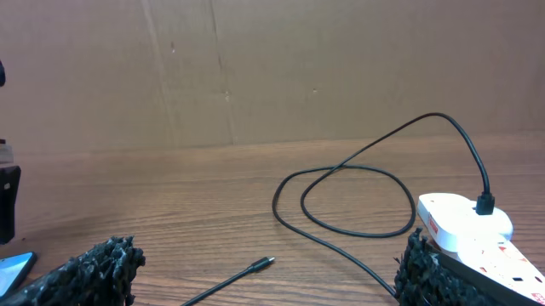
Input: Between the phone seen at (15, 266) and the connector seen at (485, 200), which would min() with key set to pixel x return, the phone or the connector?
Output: the phone
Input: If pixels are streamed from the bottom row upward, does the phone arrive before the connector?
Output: yes
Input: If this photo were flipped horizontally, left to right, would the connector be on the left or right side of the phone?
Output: left
